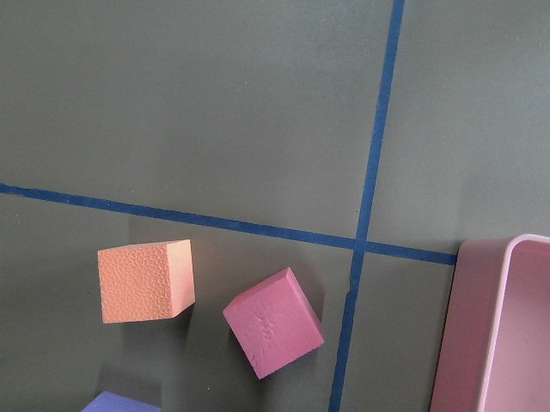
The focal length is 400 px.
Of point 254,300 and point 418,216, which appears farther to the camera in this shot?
point 418,216

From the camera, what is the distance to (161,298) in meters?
0.323

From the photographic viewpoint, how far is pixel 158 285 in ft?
1.060

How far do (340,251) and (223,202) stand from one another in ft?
0.396

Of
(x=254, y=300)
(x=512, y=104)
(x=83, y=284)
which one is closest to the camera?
(x=254, y=300)

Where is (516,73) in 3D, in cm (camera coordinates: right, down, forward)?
(22.0, -12.0, 36.1)

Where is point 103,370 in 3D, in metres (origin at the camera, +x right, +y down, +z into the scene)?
(-0.169, 0.162, 0.388)

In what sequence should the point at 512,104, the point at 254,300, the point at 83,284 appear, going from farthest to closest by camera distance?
1. the point at 83,284
2. the point at 512,104
3. the point at 254,300

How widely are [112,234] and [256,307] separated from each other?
0.170 m

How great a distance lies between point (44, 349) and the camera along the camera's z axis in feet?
1.291

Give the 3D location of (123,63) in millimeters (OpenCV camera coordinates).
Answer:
(-150, -140, 391)

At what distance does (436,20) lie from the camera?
36.7cm

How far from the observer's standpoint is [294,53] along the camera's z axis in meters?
0.377

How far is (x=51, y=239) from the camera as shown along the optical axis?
0.395 meters

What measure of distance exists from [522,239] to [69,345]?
407 millimetres

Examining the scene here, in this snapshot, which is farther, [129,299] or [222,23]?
[222,23]

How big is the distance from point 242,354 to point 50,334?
7.61 inches

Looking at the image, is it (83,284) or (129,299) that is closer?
(129,299)

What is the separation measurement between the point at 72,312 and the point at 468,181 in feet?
1.309

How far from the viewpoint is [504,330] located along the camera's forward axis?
0.359 metres

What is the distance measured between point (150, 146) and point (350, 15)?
227mm

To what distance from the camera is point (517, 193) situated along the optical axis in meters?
0.360

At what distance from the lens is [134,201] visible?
0.388m
